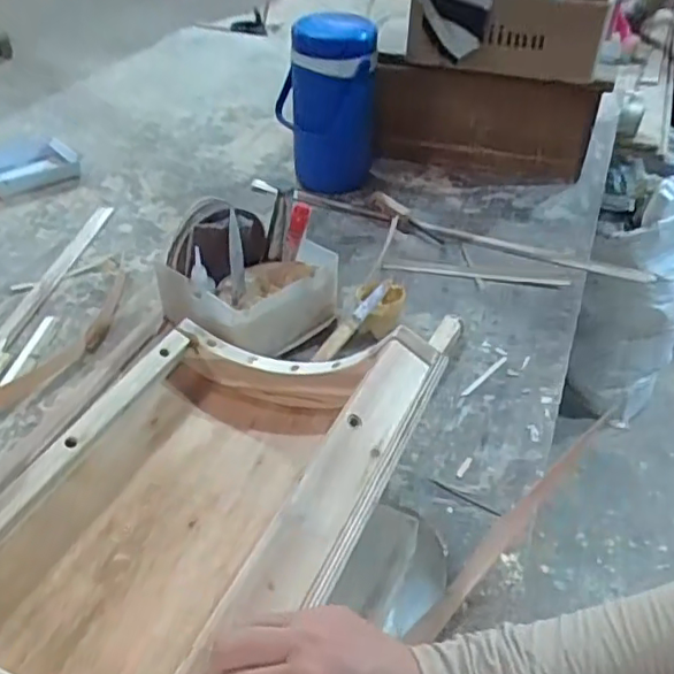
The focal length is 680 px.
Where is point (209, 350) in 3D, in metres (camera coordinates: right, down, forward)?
(-0.129, 0.013, 0.691)

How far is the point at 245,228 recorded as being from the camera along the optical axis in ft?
2.50

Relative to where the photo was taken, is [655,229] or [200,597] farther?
[655,229]

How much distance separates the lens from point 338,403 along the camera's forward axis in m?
0.64

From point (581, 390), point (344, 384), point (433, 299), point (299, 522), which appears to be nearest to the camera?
point (299, 522)

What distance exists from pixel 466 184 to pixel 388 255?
271 millimetres

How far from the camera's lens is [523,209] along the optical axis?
1.03 m

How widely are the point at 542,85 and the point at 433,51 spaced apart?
0.583ft

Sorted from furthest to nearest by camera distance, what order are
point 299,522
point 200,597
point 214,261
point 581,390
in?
point 581,390 → point 214,261 → point 200,597 → point 299,522

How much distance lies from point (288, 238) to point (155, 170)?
1.392ft

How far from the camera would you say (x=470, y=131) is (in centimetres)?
112.1

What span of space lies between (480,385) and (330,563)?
1.169 ft

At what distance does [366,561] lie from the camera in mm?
506

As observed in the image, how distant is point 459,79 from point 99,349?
25.57 inches

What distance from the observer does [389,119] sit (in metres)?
1.09

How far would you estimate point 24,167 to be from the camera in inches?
42.29

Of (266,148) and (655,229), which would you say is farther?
(655,229)

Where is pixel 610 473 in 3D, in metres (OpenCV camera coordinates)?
(0.680, 0.339, 1.693)

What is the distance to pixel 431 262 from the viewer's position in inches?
35.98

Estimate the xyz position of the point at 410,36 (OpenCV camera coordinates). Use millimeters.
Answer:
(108, -443, 1000)

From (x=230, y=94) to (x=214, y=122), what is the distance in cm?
9.8

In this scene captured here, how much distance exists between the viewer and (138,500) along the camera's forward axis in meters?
0.59
